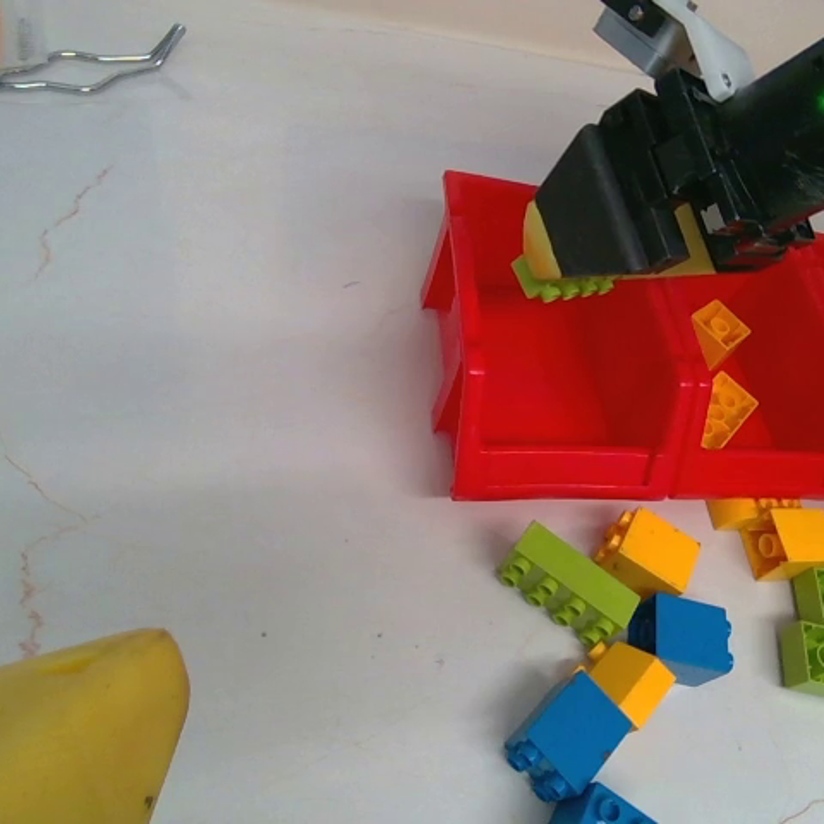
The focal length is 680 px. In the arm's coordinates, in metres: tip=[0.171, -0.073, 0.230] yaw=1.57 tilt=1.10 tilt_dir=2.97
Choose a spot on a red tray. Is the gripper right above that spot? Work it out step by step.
Red tray: pixel (560, 467)
Going straight down, the gripper lands at: (345, 810)
Error right in the picture ~ 0.081 m
Error up in the picture ~ 0.147 m
Picture right, in the arm's axes = (cos(yaw), sin(yaw)) = (cos(1.57), sin(1.57)) = (0.001, 1.000)
Picture up, in the arm's axes = (-sin(yaw), cos(yaw)) = (-1.000, 0.001)
Move = error right * picture right + error up * picture up = 0.081 * (0.001, 1.000) + 0.147 * (-1.000, 0.001) = (-0.147, 0.081) m
Goal = tip + move = (0.171, -0.073) + (-0.147, 0.081) = (0.024, 0.008) m
Length of the move = sqrt((-0.147)**2 + 0.081**2) = 0.168 m
Lined up (within 0.02 m)? 0.168 >= 0.02, so no
